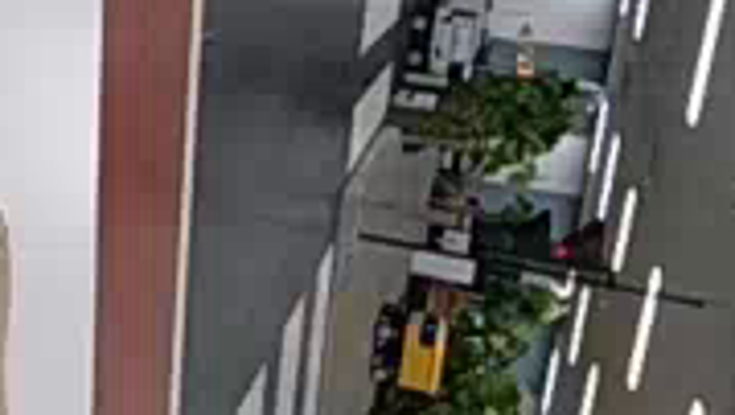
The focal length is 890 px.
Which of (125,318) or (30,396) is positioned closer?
(30,396)

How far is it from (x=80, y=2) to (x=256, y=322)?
14.578 ft

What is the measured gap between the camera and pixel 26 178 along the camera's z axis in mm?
452

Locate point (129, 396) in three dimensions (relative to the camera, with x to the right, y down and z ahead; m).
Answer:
(-0.856, 0.682, 3.162)

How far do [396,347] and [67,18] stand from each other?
10.11m

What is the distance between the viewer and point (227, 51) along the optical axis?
11.704 ft

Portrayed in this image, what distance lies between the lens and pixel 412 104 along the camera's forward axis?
30.693 ft

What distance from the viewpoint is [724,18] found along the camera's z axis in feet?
26.88

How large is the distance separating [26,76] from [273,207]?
14.245ft

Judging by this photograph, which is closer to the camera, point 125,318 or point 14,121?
point 14,121

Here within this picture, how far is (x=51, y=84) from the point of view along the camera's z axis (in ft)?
1.50

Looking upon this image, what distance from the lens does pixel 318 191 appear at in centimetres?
598.1

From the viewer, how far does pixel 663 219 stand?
957.9cm

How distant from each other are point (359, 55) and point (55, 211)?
6344 millimetres

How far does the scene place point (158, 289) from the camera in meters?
3.25

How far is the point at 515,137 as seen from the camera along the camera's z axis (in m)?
9.50

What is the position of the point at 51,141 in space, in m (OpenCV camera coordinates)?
(-0.174, -0.035, 0.470)

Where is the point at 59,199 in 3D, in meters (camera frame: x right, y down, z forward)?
(-0.176, -0.004, 0.491)

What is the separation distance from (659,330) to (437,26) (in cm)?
359.6

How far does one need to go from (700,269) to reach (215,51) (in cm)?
549.2
